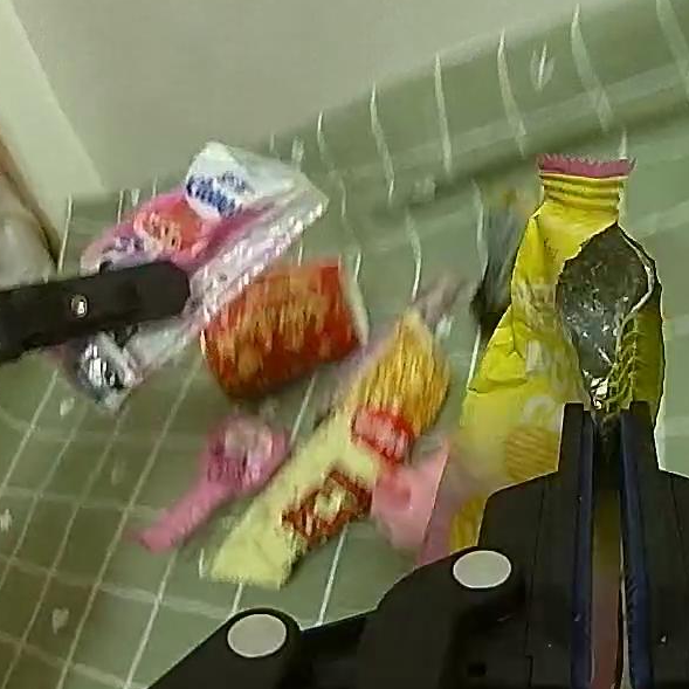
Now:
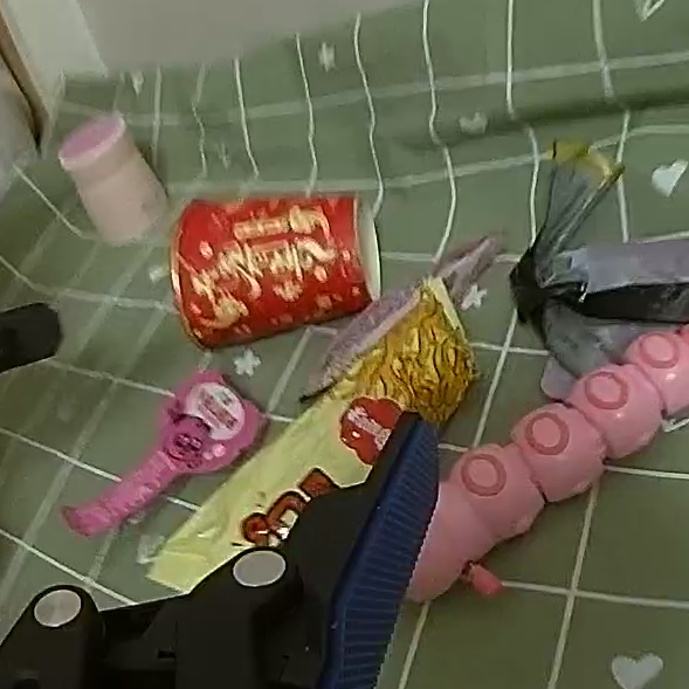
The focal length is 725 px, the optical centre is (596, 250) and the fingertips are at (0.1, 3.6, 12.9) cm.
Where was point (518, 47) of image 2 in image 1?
[450, 119]
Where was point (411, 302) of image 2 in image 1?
[394, 332]
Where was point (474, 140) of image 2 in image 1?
[425, 205]
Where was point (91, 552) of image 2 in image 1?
[159, 570]
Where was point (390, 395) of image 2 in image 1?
[384, 405]
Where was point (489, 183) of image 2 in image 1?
[443, 236]
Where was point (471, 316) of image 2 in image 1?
[444, 338]
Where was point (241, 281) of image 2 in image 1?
[256, 337]
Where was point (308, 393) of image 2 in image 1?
[321, 415]
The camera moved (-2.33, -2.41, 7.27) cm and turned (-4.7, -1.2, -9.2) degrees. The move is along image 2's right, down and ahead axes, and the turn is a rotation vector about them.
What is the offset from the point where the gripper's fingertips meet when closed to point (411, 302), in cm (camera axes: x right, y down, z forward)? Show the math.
In image 1: (394, 332)
Lens distortion: small
Without the rotation = (394, 332) rotated by (4.7, 1.2, 9.2) degrees = (405, 240)
Shift in y = 240 - 302 = -62 px
Pixels from centre = 240 - 250 = -10 px
Depth = (focal length * move down - pixels from centre * move ahead) / shift = (725 * (-2.41) - (-10) * 7.27) / (-62) = (-1747.25 - (-72.7)) / (-62) = -1674.55 / (-62) = 27.0 cm
Right of the camera: about -7.1 cm
Down from the camera: about 2.0 cm
From the fingertips = (right, down, depth) - fingertips = (-7.1, 2.0, 27.0) - (0.1, 3.6, 12.9) = (-7.2, -1.6, 14.1) cm
Would closing now pinch that exact spot? no
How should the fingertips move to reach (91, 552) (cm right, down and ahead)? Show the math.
In image 1: (159, 570)
Lens distortion: too large to triangulate
Depth: about 22.7 cm
Right of the camera: about -21.0 cm
Down from the camera: about 12.6 cm
From the fingertips = (right, down, depth) - fingertips = (-21.0, 12.6, 22.7) - (0.1, 3.6, 12.9) = (-21.1, 9.0, 9.8) cm
Would closing now pinch that exact spot? no
